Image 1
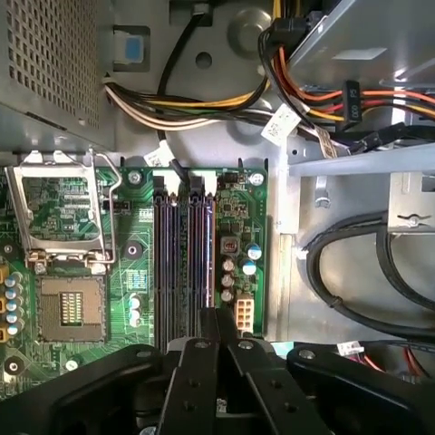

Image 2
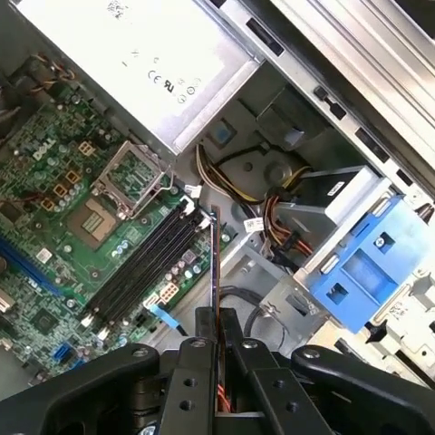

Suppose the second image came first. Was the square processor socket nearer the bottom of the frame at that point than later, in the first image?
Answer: no
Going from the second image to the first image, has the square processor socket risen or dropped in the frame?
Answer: dropped
